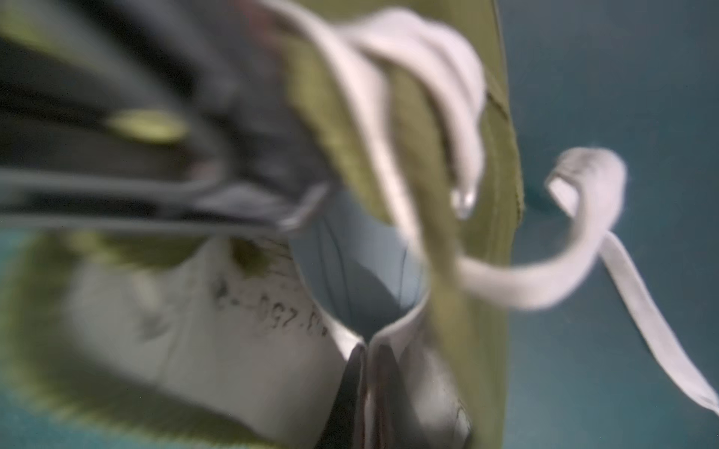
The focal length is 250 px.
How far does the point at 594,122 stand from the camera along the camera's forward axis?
114mm

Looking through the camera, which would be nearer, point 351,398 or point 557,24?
point 351,398

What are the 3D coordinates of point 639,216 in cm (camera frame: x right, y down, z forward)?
(12.8, -0.2, 11.6)

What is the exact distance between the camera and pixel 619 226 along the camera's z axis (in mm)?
117

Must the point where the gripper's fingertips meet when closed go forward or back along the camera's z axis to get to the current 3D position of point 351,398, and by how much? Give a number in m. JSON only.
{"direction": "back", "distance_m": 0.021}

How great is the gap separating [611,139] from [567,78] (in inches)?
1.28

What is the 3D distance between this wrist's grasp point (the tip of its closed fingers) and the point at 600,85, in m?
0.151

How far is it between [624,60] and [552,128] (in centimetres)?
3.9

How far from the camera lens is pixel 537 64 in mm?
114

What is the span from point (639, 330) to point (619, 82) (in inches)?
4.32

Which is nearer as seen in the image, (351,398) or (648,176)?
(351,398)

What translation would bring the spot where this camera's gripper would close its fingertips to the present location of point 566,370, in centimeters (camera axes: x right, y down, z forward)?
(10.1, 2.0, 3.1)

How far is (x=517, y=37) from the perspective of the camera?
11.3cm

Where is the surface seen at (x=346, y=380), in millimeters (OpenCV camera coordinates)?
(-5, 48, 81)

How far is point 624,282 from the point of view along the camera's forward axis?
119 millimetres

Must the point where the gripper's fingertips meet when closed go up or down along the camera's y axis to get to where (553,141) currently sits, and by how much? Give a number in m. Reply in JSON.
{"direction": "up", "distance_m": 0.085}

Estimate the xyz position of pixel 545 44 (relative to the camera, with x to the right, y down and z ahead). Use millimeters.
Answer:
(82, -74, 112)

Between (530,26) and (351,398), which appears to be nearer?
(351,398)

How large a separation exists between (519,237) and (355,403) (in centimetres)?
10.1

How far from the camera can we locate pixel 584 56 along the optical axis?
11.2 cm

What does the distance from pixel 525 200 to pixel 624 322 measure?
0.242ft

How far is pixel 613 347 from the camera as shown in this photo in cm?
12.3

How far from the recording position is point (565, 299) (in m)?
0.123

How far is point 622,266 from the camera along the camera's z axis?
11.8 centimetres
